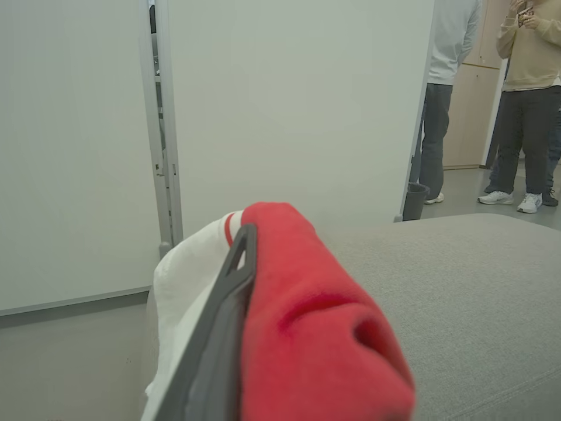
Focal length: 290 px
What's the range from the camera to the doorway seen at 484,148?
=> Roughly 3.738 metres.
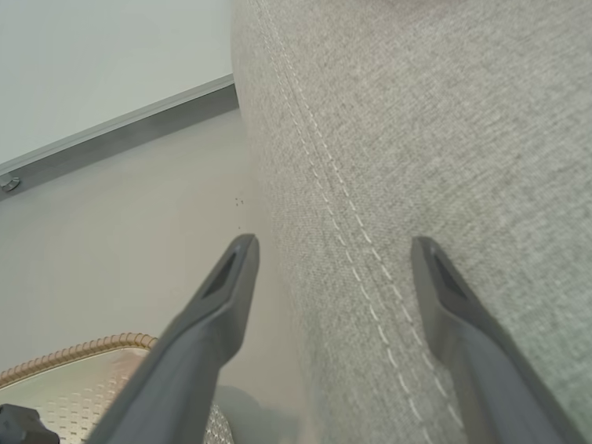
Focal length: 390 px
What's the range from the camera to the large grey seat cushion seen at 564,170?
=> Roughly 0.086 metres.
